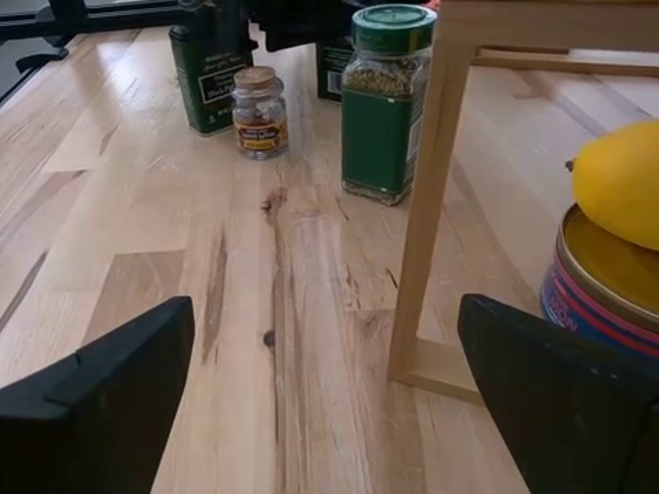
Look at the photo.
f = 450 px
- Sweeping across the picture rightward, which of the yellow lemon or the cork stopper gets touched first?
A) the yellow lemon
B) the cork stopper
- B) the cork stopper
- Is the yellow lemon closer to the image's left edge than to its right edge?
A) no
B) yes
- A) no
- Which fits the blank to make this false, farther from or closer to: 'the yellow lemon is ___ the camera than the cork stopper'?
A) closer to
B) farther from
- B) farther from
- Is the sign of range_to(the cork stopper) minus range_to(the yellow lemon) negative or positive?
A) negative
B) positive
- B) positive
